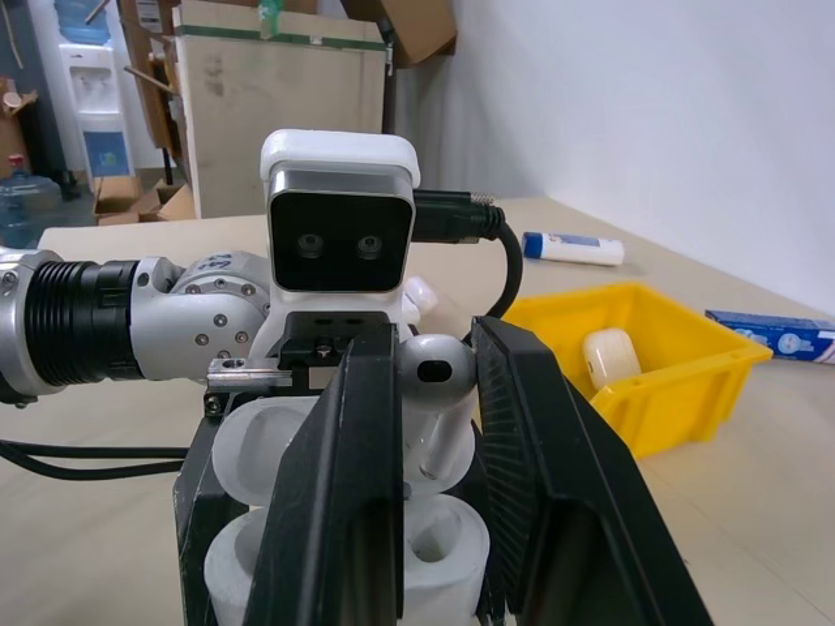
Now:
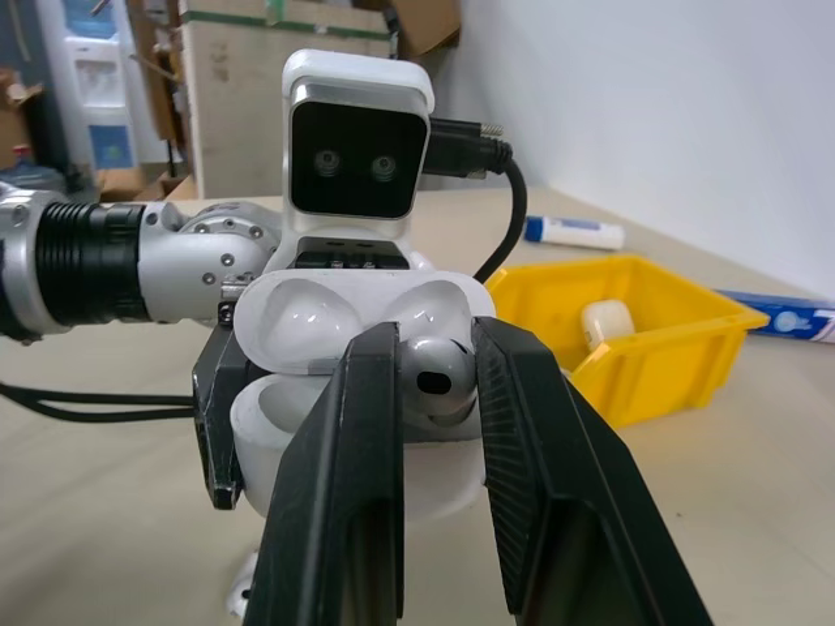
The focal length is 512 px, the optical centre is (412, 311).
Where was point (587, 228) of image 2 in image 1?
[587, 245]
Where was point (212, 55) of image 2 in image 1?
[206, 69]
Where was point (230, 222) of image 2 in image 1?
[221, 281]
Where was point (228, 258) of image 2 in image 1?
[221, 319]
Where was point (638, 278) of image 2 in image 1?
[640, 306]
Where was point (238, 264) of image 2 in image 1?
[231, 323]
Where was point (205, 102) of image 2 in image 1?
[200, 115]
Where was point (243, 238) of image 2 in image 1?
[235, 297]
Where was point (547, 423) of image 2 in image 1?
on the gripper
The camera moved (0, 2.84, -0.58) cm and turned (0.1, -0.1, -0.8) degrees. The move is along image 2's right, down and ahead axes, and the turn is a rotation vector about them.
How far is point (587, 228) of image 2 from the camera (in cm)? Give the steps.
Match in image 1: (587, 245)
Lens distortion: small
Corrected for the turn = (587, 245) rotated by (-0.1, 0.1, 0.8) degrees = (589, 248)
Disparity in y = 248 - 228 = 20 px
Pixels from centre = 248 - 311 = -63 px
Depth = (focal length * move down - pixels from centre * move ahead) / disparity = (512 * 2.84 - (-63) * (-0.58)) / 20 = (1454.08 - 36.54) / 20 = 1417.54 / 20 = 70.9 cm
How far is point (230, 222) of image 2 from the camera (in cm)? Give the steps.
Match in image 1: (221, 281)
Lens distortion: small
Corrected for the turn = (221, 281) rotated by (-0.1, 0.1, 0.8) degrees = (222, 279)
Disparity in y = 279 - 222 = 57 px
Pixels from centre = 279 - 311 = -32 px
Depth = (focal length * move down - pixels from centre * move ahead) / disparity = (512 * 2.84 - (-32) * (-0.58)) / 57 = (1454.08 - 18.56) / 57 = 1435.52 / 57 = 25.2 cm
